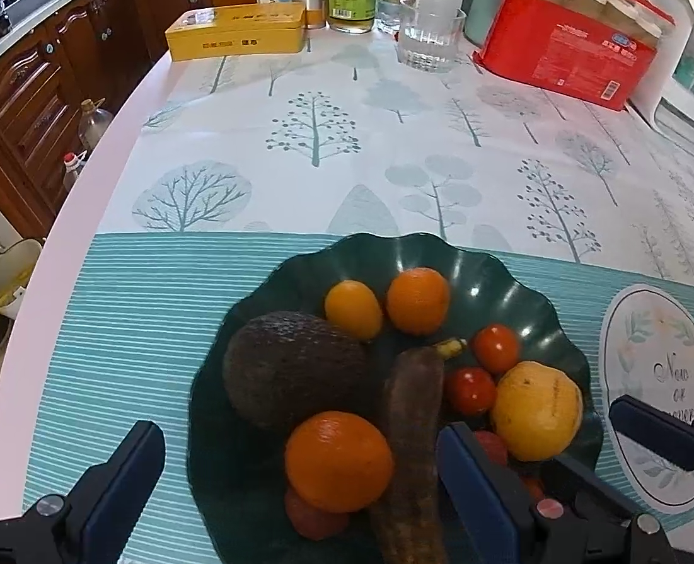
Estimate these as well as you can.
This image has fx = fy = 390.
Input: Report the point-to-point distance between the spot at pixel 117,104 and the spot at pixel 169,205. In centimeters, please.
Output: about 164cm
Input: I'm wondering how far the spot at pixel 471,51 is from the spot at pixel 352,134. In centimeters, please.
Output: about 34cm
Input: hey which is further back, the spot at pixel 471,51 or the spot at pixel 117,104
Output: the spot at pixel 117,104
